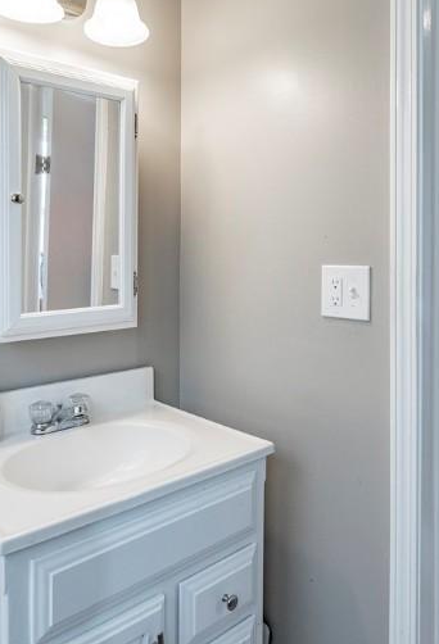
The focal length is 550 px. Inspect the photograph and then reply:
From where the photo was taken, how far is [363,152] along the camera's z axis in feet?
4.03

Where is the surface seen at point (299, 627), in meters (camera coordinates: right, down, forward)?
(0.21, 0.79, 1.43)

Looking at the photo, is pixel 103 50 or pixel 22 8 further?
pixel 103 50

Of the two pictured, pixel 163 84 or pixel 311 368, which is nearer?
pixel 311 368

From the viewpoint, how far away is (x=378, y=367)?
123cm

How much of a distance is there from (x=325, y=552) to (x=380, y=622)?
7.4 inches

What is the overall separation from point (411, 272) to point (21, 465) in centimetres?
95

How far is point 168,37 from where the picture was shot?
165 cm

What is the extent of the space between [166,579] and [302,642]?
0.54 metres

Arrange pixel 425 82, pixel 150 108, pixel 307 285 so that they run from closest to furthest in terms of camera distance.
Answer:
pixel 425 82
pixel 307 285
pixel 150 108

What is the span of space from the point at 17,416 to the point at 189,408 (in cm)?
57

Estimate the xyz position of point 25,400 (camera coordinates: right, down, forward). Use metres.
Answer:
(-0.49, 0.20, 1.37)

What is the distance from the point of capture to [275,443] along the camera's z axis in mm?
1481

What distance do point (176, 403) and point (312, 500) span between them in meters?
0.57

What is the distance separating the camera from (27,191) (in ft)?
4.28

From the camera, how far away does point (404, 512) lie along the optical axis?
3.89 feet

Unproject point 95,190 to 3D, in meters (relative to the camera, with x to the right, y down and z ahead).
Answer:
(-0.33, -0.35, 1.45)

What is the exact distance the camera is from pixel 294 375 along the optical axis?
4.65ft

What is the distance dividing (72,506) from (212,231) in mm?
913

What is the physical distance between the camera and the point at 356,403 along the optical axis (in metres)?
1.29

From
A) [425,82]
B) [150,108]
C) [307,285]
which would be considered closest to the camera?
[425,82]

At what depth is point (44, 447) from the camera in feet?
4.25

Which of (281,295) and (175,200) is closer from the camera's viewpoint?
(281,295)
